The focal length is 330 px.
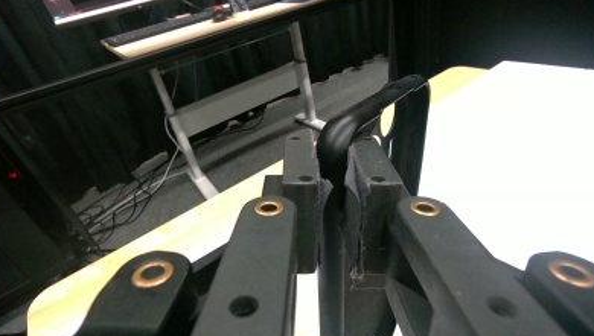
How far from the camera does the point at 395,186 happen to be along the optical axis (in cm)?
8.2

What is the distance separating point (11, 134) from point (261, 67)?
1.393 meters

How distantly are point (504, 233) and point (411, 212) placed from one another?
0.272 meters

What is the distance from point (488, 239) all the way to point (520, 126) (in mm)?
219

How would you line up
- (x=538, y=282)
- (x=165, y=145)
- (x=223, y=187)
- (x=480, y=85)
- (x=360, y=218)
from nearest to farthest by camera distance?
(x=538, y=282)
(x=360, y=218)
(x=480, y=85)
(x=223, y=187)
(x=165, y=145)

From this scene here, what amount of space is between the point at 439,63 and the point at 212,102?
1.108m

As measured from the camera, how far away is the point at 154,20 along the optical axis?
1.502 metres

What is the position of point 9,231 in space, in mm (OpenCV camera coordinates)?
(-940, 210, 1099)

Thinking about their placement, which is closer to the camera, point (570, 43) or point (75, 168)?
point (570, 43)

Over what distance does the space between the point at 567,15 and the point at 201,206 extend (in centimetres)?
122.6

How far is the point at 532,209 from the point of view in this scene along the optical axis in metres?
0.306

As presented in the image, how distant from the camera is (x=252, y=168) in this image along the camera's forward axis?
1746mm

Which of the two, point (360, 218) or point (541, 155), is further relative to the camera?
point (541, 155)

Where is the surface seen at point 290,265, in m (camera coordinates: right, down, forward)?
(-0.001, 0.018, 0.061)

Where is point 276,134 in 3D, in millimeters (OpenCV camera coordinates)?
(-124, -203, 2015)

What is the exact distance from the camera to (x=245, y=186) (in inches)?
18.32

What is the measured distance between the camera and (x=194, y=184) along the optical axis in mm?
1767

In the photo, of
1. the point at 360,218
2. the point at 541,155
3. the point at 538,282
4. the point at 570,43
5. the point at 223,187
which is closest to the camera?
the point at 538,282

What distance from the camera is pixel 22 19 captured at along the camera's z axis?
1.438 m

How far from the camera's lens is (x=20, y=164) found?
108.3 cm

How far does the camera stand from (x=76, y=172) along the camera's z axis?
1.755 m

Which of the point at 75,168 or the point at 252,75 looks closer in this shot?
the point at 75,168

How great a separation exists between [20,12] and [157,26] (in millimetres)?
645
